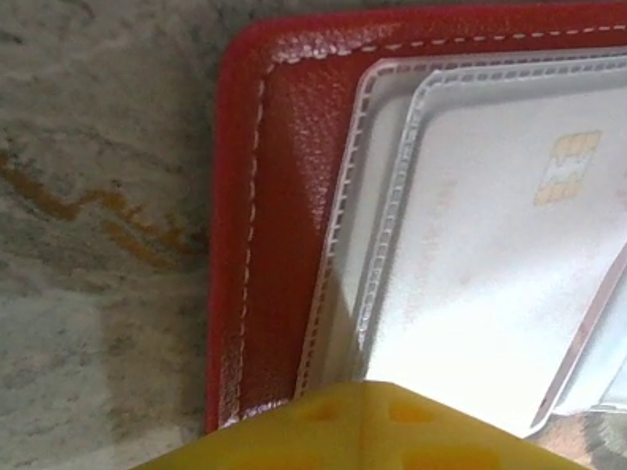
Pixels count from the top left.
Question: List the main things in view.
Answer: Red card holder, clear plastic sleeves, whitish chip card, marbled surface, yellow gripper

Question: Find the distance between the spot at pixel [586, 119] and the camera. I need it in cm.
Answer: around 8.5 centimetres

Question: Is the camera more than 6 centimetres away from the flat red leather card holder at [273, 200]?
Answer: yes

Question: Where along the depth axis is the spot at pixel [561, 437], counting from the camera? I need it in cm.
Answer: around 18.3 centimetres

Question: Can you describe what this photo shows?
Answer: An open red leather-look card holder with pale stitching lies on a grey, marbled surface. Clear plastic sleeves sit on it, and the top one holds a whitish card with a gold chip. A yellow gripper part reaches in from the bottom edge.

Question: What is the range offset of the whitish plastic credit card at [502, 217] behind the marbled table at [27, 122]? I need it in cm.
Answer: around 3.2 centimetres

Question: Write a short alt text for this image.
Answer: A yellow gripper over a red card holder with a pale chip card in a clear sleeve.

